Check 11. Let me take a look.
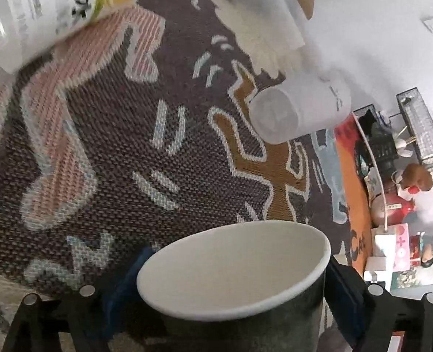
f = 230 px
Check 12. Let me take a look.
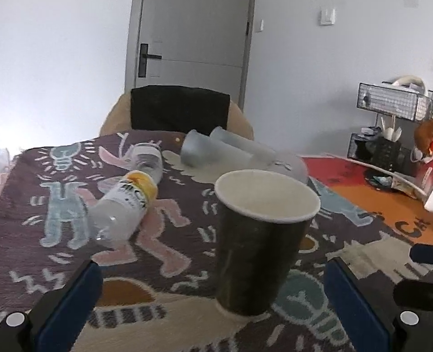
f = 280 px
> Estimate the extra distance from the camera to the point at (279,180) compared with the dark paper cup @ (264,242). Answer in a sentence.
Taking the dark paper cup @ (264,242) as the reference, the point at (279,180) is farther away by 2.3 in.
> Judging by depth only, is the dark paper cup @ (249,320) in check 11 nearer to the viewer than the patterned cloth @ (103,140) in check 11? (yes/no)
Yes.
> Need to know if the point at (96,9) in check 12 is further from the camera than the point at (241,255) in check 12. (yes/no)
Yes.
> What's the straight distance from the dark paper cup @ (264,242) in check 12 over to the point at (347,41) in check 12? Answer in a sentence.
A straight line from the dark paper cup @ (264,242) in check 12 to the point at (347,41) in check 12 would be 50.2 in long.
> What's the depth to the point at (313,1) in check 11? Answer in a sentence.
Measured from the camera, the point at (313,1) in check 11 is 16.4 in away.
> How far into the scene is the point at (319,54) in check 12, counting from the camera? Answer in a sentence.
From the look of it, the point at (319,54) in check 12 is 50.5 in from the camera.
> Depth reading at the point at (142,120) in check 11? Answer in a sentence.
The depth of the point at (142,120) in check 11 is 5.5 in.
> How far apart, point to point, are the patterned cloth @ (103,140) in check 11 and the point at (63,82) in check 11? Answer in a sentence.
The 3D distance between the patterned cloth @ (103,140) in check 11 and the point at (63,82) in check 11 comes to 1.9 in.
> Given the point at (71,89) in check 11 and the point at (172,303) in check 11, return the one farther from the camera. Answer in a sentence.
Between the point at (71,89) in check 11 and the point at (172,303) in check 11, the object deeper in the scene is the point at (71,89) in check 11.
